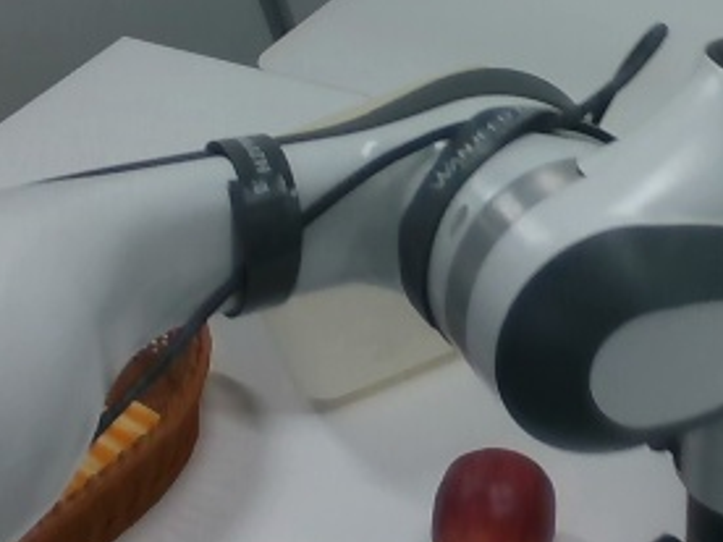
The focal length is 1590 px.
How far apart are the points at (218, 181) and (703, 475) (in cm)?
21.7
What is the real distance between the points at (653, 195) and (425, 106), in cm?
12.6
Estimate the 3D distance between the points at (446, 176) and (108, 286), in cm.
13.4
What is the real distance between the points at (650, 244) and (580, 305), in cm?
3.1
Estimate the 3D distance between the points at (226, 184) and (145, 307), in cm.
5.3
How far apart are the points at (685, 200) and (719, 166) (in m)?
0.017
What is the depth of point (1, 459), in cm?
44.1
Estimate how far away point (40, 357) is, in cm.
45.3
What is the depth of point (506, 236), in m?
0.540
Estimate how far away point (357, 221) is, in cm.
60.8
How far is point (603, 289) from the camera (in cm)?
51.6
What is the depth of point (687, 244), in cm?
53.0
